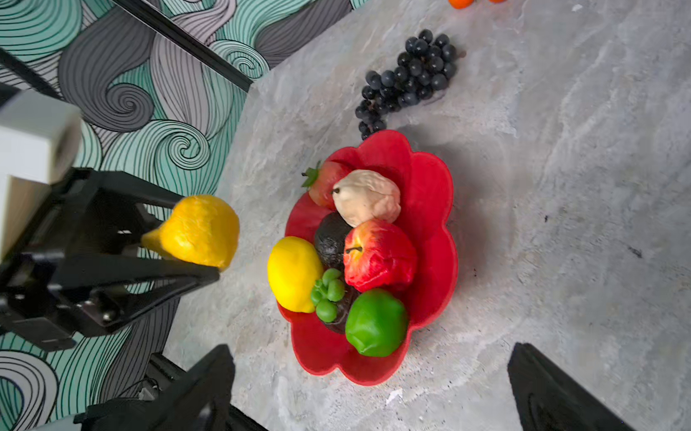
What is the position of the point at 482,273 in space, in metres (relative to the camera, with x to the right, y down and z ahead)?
(0.127, 0.050, 0.254)

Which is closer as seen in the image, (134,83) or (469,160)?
(469,160)

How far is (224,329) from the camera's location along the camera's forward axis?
1.721 feet

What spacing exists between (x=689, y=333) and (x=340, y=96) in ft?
1.619

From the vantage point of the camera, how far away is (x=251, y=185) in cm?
63.4

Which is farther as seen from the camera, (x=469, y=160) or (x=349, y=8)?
(x=349, y=8)

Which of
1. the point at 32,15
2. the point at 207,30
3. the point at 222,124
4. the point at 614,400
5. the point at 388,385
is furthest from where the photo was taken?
the point at 222,124

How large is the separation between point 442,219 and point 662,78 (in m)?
0.203

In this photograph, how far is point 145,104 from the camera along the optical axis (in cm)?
72.4

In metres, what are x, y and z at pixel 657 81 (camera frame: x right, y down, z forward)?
(0.252, -0.101, 0.202)

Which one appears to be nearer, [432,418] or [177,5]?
[432,418]

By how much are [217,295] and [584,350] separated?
1.884ft

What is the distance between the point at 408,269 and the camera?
273 millimetres

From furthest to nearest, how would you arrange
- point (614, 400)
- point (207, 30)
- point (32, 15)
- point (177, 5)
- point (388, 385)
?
1. point (207, 30)
2. point (177, 5)
3. point (32, 15)
4. point (388, 385)
5. point (614, 400)

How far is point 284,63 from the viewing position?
0.736m

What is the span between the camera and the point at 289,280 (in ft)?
1.060

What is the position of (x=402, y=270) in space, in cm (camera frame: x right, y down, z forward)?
(5.6, 4.9, 26.9)

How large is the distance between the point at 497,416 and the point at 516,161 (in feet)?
0.677

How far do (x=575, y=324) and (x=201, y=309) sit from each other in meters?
0.622

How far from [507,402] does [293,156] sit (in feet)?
1.550

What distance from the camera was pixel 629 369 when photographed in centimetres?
17.5

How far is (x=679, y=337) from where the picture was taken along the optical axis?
0.163m

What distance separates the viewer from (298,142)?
55.7cm
